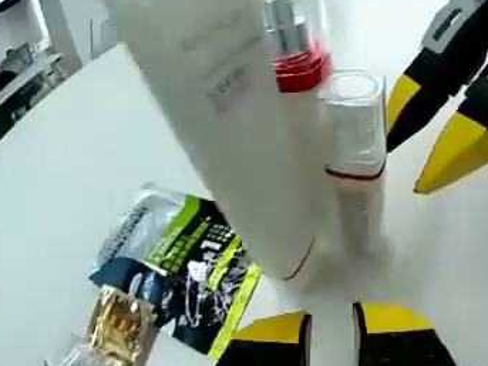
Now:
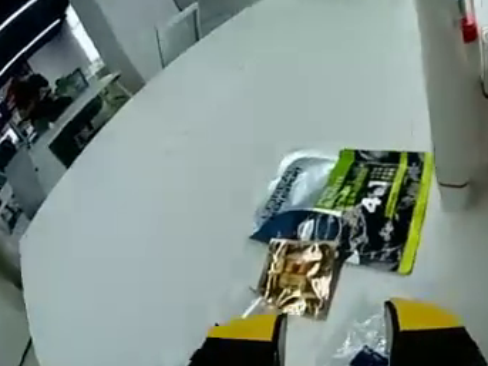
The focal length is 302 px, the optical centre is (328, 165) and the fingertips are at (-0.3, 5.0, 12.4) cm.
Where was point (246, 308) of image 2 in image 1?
[67, 355]
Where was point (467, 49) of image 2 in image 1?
[287, 101]
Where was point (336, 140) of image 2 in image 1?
[190, 181]
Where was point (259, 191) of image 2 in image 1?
[111, 225]
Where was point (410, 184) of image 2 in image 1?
[244, 254]
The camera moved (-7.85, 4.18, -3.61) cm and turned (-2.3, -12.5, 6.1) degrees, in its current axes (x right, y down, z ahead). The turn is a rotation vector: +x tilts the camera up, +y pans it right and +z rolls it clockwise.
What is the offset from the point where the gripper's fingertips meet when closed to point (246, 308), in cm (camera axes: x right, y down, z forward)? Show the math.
Match in image 1: (67, 355)
Lens distortion: too large to triangulate
Estimated depth ≈ 22.0 cm
Right of the camera ≈ -6.7 cm
Down from the camera ≈ 11.7 cm
Offset = (right, down, depth) - fingertips = (-6.7, 11.7, 22.0) - (-0.3, 5.0, 12.4) = (-6.4, 6.7, 9.6) cm
Would the fingertips close on that exact spot? no
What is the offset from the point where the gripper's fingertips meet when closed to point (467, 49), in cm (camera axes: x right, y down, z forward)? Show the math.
Match in image 1: (287, 101)
Lens distortion: too large to triangulate
Estimated depth ≈ 16.7 cm
Right of the camera ≈ 8.8 cm
Down from the camera ≈ -7.4 cm
Offset = (right, down, depth) - fingertips = (8.8, -7.4, 16.7) - (-0.3, 5.0, 12.4) = (9.1, -12.4, 4.3) cm
Would the fingertips close on that exact spot? no
